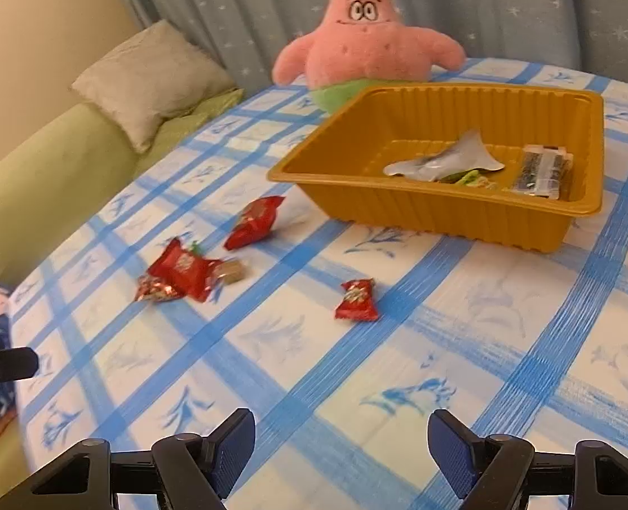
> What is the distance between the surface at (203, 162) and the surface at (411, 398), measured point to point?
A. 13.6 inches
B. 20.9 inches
B
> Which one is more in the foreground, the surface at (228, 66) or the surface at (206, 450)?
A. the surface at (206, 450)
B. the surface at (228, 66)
A
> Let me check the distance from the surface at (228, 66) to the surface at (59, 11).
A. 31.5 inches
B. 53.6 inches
A
